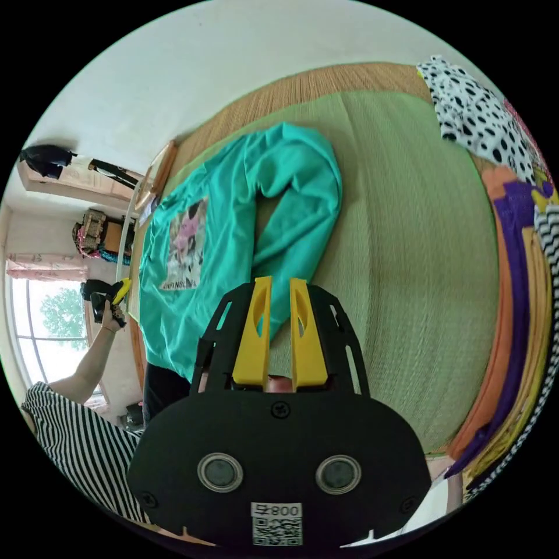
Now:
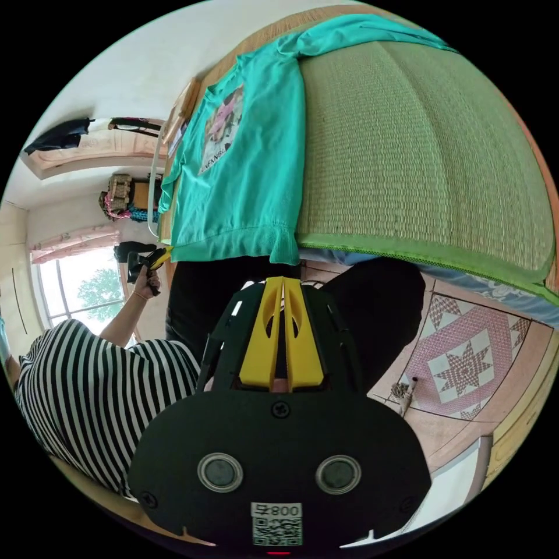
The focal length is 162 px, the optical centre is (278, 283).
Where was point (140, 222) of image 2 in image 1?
[108, 261]
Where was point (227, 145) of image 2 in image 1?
[188, 281]
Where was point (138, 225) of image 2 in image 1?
[106, 264]
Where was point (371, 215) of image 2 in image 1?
hidden
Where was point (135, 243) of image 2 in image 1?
[102, 282]
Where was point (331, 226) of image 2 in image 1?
hidden
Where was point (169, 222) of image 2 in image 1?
[137, 302]
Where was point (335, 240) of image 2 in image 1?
hidden
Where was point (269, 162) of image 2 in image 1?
hidden
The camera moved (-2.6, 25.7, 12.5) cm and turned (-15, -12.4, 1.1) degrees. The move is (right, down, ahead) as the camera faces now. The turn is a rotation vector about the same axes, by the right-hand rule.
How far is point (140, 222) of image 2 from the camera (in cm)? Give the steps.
In image 1: (108, 261)
Lens distortion: too large to triangulate
Depth ≈ 244.8 cm
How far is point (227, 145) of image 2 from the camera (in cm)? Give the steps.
In image 1: (188, 281)
Lens distortion: too large to triangulate
Depth ≈ 33.2 cm
